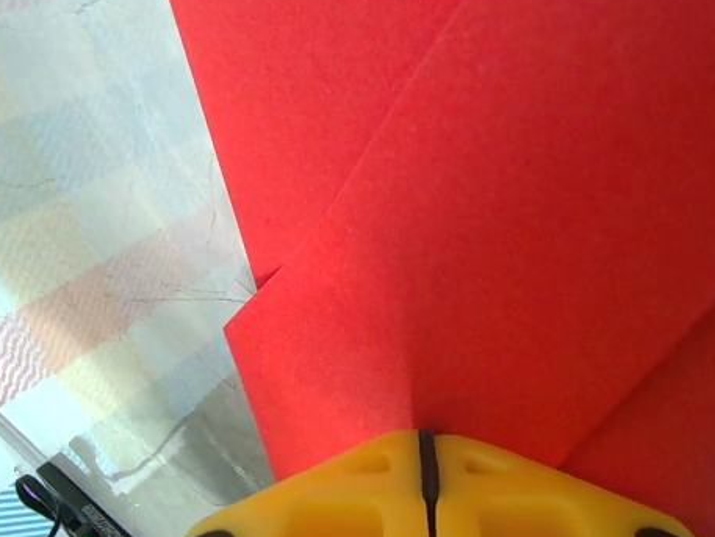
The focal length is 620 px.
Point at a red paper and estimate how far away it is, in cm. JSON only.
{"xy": [673, 55], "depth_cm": 4.5}
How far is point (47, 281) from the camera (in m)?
0.189
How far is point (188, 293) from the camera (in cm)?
12.4
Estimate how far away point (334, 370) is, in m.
0.096
